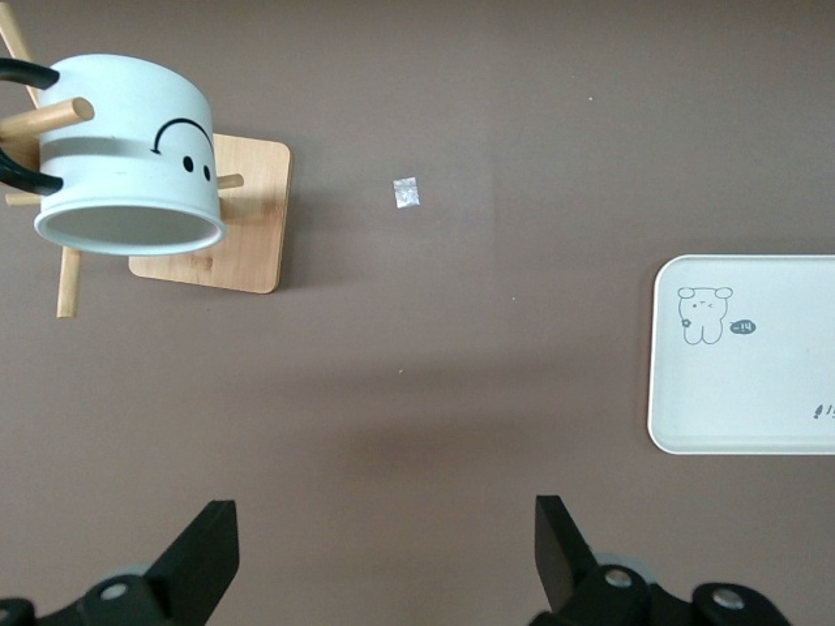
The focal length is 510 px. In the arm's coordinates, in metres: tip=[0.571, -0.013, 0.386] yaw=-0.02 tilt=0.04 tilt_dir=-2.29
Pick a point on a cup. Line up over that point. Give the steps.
Cup: pixel (132, 157)
Spot straight below the gripper: (421, 333)
Gap right in the picture: about -0.139 m
Gap up in the picture: about 0.136 m
Picture right, in the arm's axes = (cos(yaw), sin(yaw)) = (cos(-0.02), sin(-0.02)) = (1.000, -0.020)
Picture up, in the arm's axes = (-sin(yaw), cos(yaw)) = (0.020, 1.000)
Move = gap right * picture right + gap up * picture up = -0.139 * (1.000, -0.020) + 0.136 * (0.020, 1.000) = (-0.136, 0.139) m
Target = tip + move = (0.571, -0.013) + (-0.136, 0.139) = (0.435, 0.126) m
Length of the move = sqrt((-0.136)^2 + 0.139^2) = 0.194 m
Lined up before moving (within 0.02 m)? 0.194 >= 0.02, so no
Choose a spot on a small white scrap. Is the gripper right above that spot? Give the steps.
Small white scrap: pixel (407, 194)
Spot straight below the gripper: (421, 333)
Gap right in the picture: about -0.012 m
Gap up in the picture: about 0.150 m
Picture right, in the arm's axes = (cos(yaw), sin(yaw)) = (cos(-0.02), sin(-0.02)) = (1.000, -0.020)
Picture up, in the arm's axes = (-sin(yaw), cos(yaw)) = (0.020, 1.000)
Move = gap right * picture right + gap up * picture up = -0.012 * (1.000, -0.020) + 0.150 * (0.020, 1.000) = (-0.009, 0.150) m
Target = tip + move = (0.571, -0.013) + (-0.009, 0.150) = (0.562, 0.137) m
Length of the move = sqrt((-0.009)^2 + 0.150^2) = 0.150 m
Lined up (within 0.02 m)? 0.150 >= 0.02, so no
